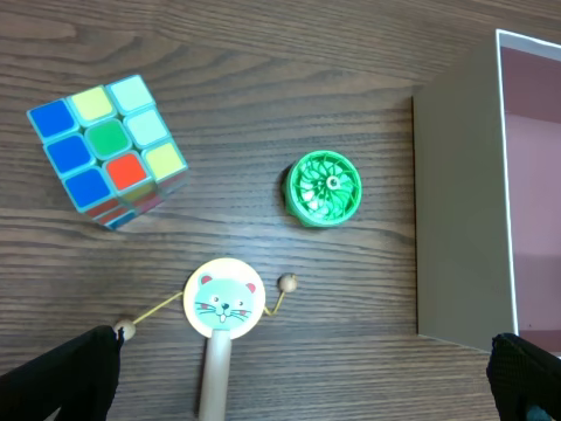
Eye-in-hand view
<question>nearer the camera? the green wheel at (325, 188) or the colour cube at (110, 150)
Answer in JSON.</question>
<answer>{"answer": "colour cube"}</answer>
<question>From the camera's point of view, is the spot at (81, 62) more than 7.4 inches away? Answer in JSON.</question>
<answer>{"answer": true}</answer>
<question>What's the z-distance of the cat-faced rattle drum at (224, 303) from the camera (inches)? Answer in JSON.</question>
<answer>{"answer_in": 9.4}</answer>
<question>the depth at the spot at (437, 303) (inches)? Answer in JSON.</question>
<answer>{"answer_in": 9.9}</answer>
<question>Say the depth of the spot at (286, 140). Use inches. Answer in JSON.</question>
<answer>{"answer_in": 10.9}</answer>
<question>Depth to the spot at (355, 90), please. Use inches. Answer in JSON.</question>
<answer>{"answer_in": 11.7}</answer>
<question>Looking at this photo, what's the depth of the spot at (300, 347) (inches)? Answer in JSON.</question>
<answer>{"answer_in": 10.0}</answer>
